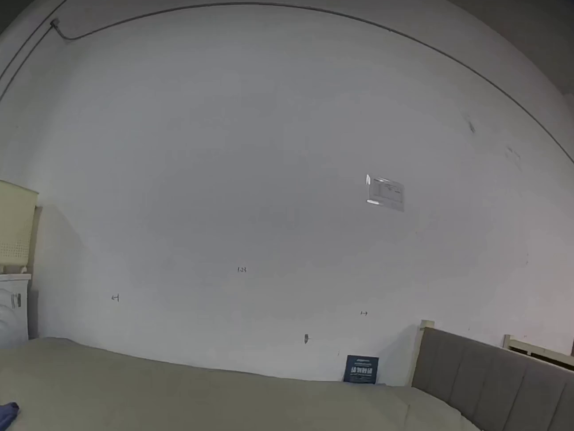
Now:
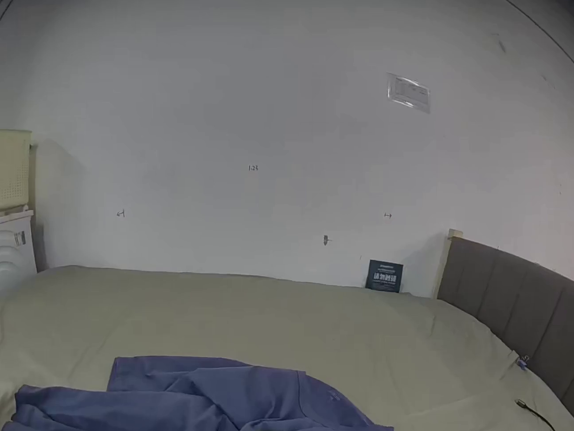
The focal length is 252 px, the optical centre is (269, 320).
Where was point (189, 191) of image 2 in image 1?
[181, 286]
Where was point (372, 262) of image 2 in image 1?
[349, 357]
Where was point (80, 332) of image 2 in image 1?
[78, 418]
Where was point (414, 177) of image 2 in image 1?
[388, 275]
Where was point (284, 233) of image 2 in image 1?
[267, 331]
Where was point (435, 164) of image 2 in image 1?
[408, 260]
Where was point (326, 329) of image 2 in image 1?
[305, 430]
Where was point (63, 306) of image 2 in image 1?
[57, 385]
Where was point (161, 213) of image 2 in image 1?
[153, 303]
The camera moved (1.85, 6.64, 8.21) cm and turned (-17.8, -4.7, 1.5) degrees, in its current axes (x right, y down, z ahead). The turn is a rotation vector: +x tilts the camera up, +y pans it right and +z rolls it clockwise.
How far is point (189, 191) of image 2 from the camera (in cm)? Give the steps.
In image 1: (181, 286)
Lens distortion: too large to triangulate
Depth ≈ 97.5 cm
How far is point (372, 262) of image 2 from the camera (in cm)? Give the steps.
In image 1: (349, 357)
Lens distortion: too large to triangulate
Depth ≈ 107.1 cm
